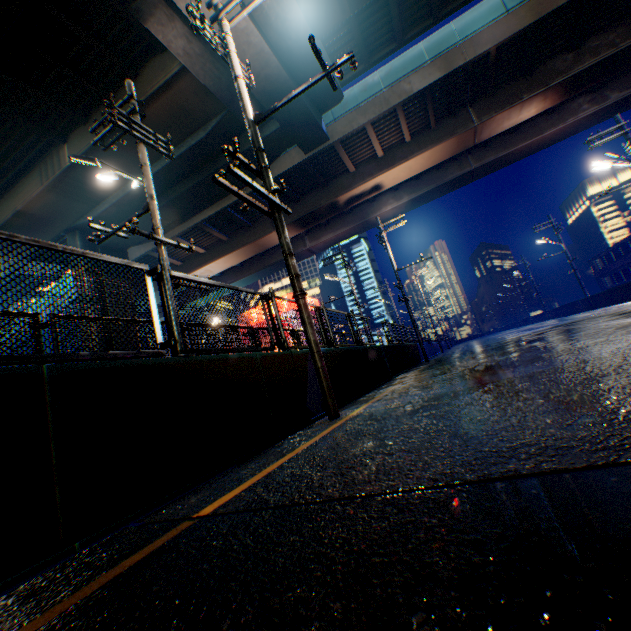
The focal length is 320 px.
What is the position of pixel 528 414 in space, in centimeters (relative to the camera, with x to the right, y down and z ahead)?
(159, 74, 240)

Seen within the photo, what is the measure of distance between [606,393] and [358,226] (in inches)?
1069

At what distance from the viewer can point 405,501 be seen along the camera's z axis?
5.07 ft

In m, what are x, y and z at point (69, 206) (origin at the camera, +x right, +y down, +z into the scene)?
(-13.84, -6.12, 17.95)

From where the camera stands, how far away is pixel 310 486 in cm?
218

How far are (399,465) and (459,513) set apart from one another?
0.81 meters

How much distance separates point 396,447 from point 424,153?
72.8ft

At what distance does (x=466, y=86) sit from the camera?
18.3 meters

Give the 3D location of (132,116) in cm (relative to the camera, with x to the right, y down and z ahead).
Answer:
(-486, -528, 849)

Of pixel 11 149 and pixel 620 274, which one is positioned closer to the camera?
pixel 11 149

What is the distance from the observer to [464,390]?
441 centimetres

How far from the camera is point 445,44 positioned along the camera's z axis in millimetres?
16973

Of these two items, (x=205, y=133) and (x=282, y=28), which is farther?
(x=205, y=133)

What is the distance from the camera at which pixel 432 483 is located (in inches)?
65.4

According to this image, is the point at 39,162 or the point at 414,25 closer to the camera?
the point at 414,25

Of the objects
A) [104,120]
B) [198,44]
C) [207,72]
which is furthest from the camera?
[207,72]

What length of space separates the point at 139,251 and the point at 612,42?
32.3m

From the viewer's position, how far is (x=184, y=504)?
2.65 meters

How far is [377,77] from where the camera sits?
18.4 m

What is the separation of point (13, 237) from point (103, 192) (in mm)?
18477

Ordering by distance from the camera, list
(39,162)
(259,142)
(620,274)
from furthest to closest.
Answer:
1. (620,274)
2. (39,162)
3. (259,142)

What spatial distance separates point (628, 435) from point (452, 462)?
83 centimetres

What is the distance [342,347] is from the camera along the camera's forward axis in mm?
8587
